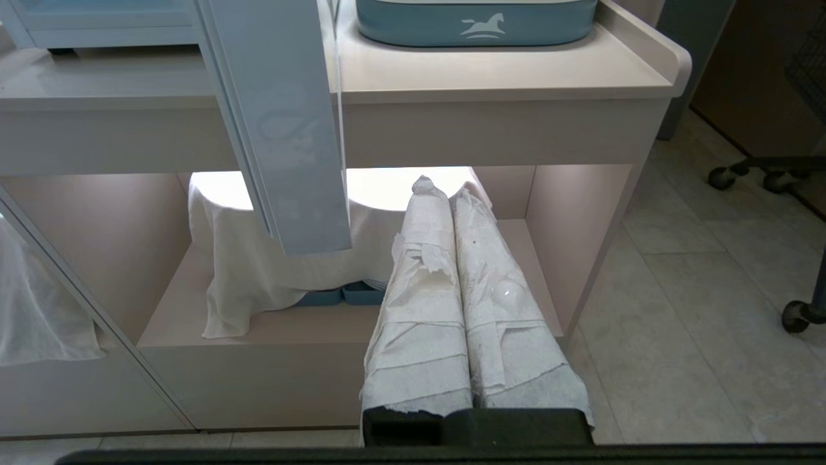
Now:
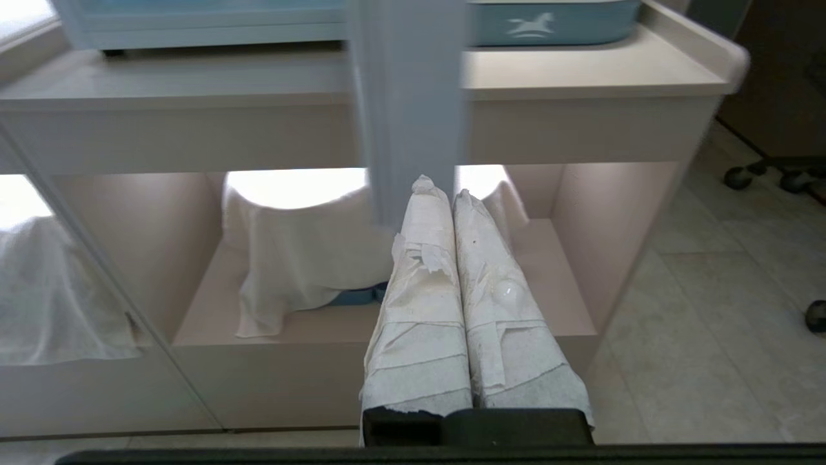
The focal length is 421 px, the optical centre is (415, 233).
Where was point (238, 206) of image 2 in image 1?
[202, 206]
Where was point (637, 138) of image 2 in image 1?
[589, 140]
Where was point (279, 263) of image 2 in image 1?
[243, 264]
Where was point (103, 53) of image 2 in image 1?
[49, 52]
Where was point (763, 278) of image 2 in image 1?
[742, 278]
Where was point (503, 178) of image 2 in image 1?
[469, 179]
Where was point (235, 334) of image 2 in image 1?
[202, 335]
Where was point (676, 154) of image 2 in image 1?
[630, 156]
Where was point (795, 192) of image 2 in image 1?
[778, 192]
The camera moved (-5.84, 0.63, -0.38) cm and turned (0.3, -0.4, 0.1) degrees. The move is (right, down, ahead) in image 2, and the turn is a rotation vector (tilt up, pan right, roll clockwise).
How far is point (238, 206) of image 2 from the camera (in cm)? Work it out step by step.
Match in image 1: (202, 206)
Lens distortion: small
Without the rotation = (202, 206) rotated by (-0.3, 0.4, -0.1) degrees = (206, 209)
Shift in x = 206 - 238 = -32 px
Pixels from centre = 206 - 415 = -209 px
Depth = (focal length · move right - pixels from centre · move ahead) / shift = (421 · (-5.84) - (-209) · (-0.38)) / (-32) = (-2458.64 - 79.42) / (-32) = -2538.06 / (-32) = 79.3 cm
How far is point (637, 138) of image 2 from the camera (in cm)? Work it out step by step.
Match in image 1: (589, 140)
Lens distortion: small
Without the rotation = (589, 140) rotated by (-0.3, 0.4, -0.1) degrees = (592, 142)
Shift in x = 592 - 637 = -45 px
Pixels from centre = 592 - 415 = 177 px
Depth = (focal length · move right - pixels from centre · move ahead) / shift = (421 · (-5.84) - 177 · (-0.38)) / (-45) = (-2458.64 - (-67.26)) / (-45) = -2391.38 / (-45) = 53.1 cm
